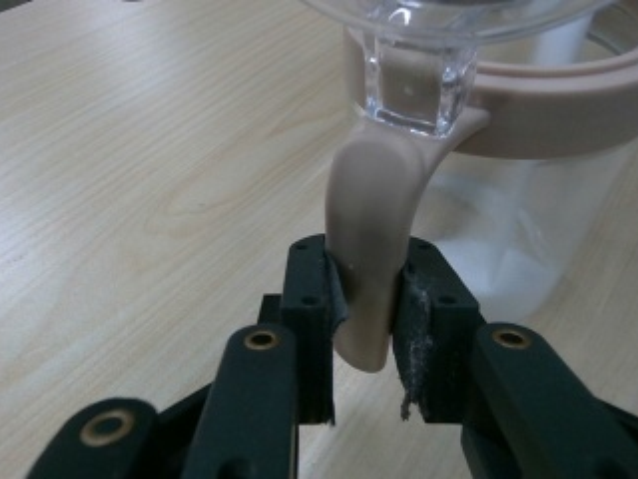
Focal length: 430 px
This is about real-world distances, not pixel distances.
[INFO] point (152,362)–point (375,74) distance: 5.0in
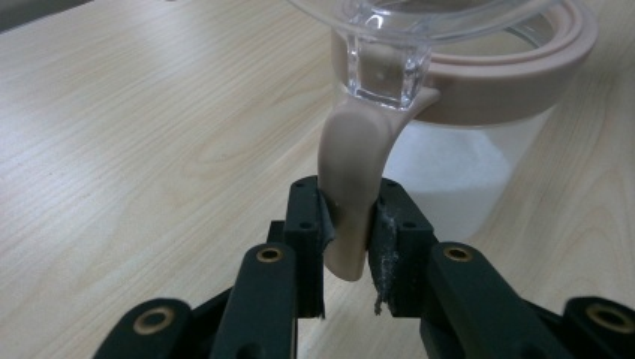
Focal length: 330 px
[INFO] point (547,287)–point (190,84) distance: 10.3in
